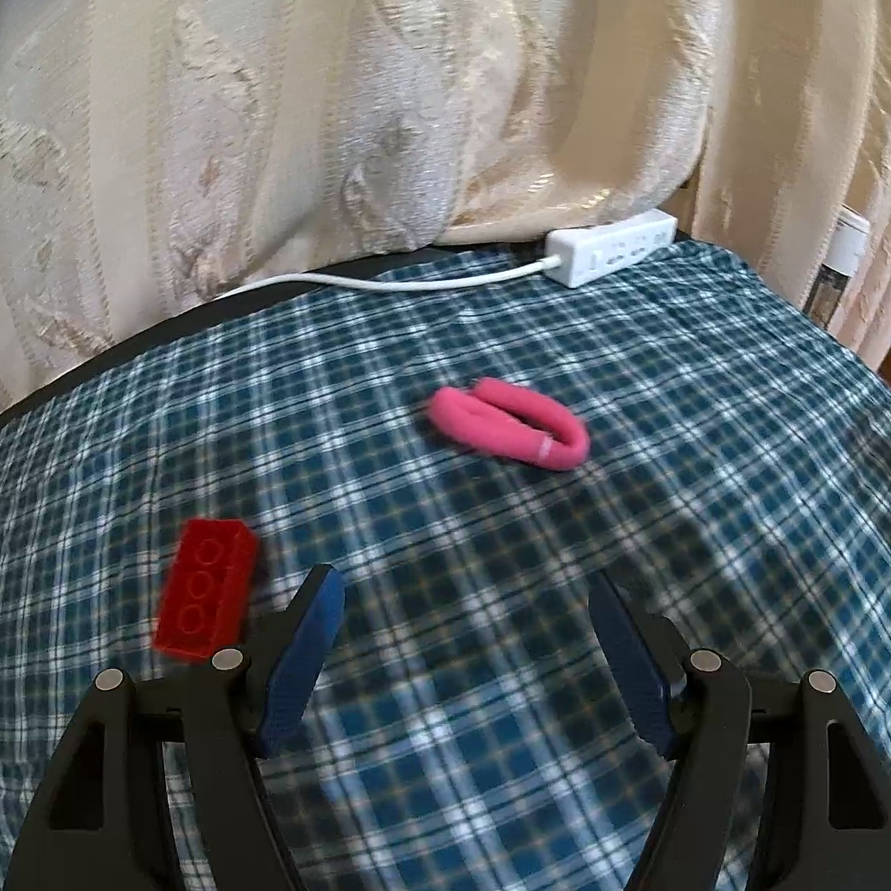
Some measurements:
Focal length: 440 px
> Is the x-value of the red toy brick at (207, 582) larger than that of the white power strip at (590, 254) in the image?
no
> If the robot turned its wrist camera as little as possible so that the white power strip ended up dead centre, would it turn left or right?
right
> For an observer opposite the camera and looking at it, does the red toy brick at (207, 582) appear to the right of the pink curved toy?
yes
> If the camera's far clipping plane were pulled steadily inward, which of the white power strip or the pink curved toy would get clipped first?
the white power strip
> In a depth map from this camera where larger values mean farther, would the white power strip have a smaller value than the pink curved toy?
no
